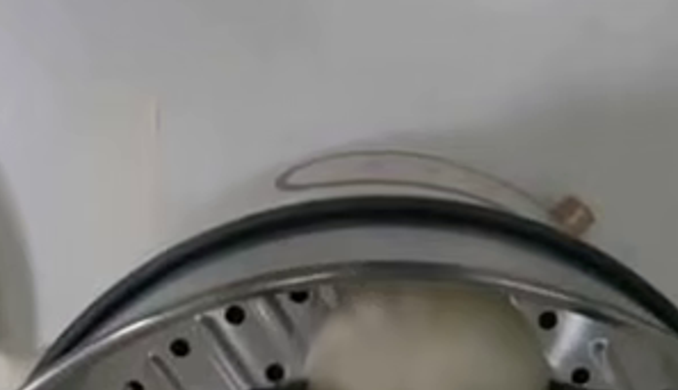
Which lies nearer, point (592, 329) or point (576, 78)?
point (592, 329)

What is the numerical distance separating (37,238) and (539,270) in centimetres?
28.6

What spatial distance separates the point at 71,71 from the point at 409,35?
169 mm

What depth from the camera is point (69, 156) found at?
0.393 meters

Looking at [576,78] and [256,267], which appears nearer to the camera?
[256,267]

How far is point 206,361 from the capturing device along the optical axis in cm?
26.2

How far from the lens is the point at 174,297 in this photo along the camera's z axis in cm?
21.0

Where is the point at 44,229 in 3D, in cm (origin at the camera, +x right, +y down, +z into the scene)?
(-15.3, 1.8, 40.1)

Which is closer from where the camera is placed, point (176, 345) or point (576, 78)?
point (176, 345)

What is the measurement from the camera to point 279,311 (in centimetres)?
25.7

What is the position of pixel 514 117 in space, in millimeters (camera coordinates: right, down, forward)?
(93, -40, 387)

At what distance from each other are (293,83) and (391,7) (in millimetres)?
62

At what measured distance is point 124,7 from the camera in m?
0.377

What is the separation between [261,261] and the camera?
227mm

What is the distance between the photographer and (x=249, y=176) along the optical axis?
0.395 metres

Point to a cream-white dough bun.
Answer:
(421, 382)

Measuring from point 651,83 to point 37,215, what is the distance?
0.328 metres

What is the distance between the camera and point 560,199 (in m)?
0.393
